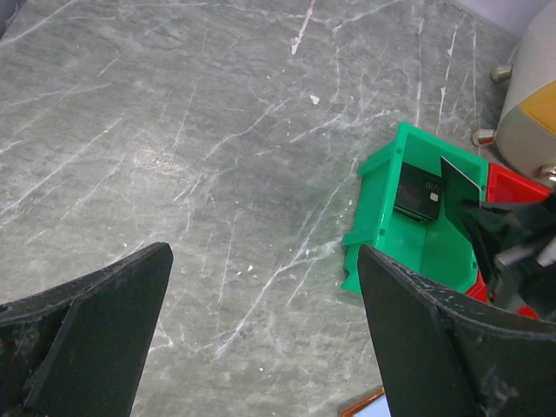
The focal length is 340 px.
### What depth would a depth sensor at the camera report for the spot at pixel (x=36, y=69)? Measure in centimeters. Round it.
34 centimeters

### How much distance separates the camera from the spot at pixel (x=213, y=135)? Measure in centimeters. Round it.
38 centimeters

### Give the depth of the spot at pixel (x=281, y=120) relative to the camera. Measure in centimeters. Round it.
41 centimeters

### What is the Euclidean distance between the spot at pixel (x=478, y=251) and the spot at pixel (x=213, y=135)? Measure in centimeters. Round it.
28 centimeters

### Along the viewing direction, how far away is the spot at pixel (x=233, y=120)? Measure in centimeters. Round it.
39 centimeters

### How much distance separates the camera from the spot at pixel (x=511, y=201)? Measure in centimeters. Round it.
42 centimeters

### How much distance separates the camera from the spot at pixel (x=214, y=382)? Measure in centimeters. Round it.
33 centimeters

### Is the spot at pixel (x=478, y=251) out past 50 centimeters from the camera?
No

